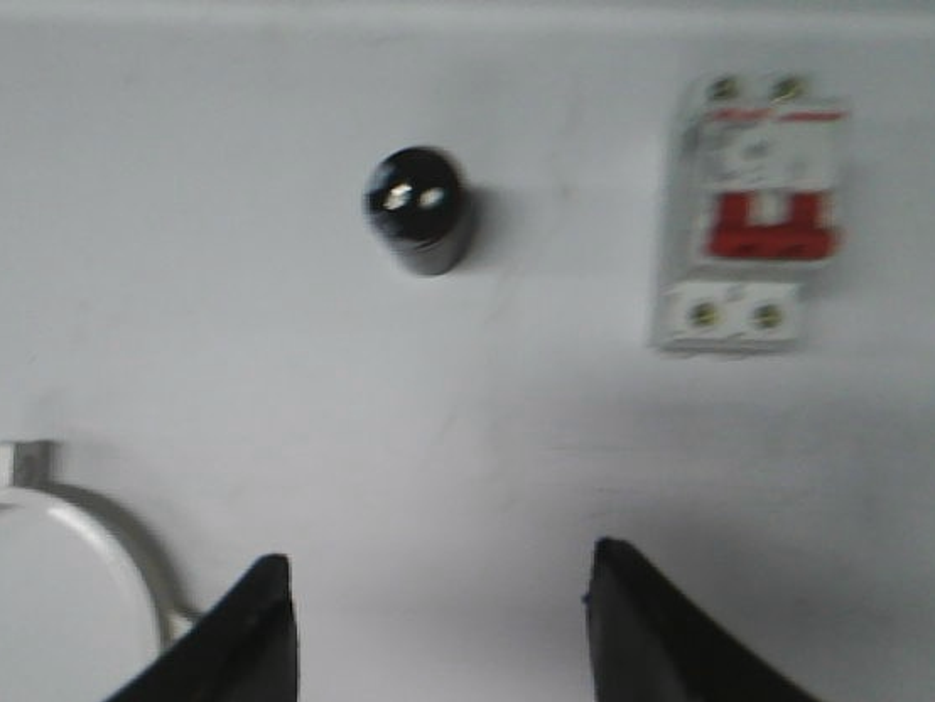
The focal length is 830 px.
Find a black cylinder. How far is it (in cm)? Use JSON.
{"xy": [419, 206], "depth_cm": 24.6}
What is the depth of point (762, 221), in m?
0.215
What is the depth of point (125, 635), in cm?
29.6
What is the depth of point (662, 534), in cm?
28.0
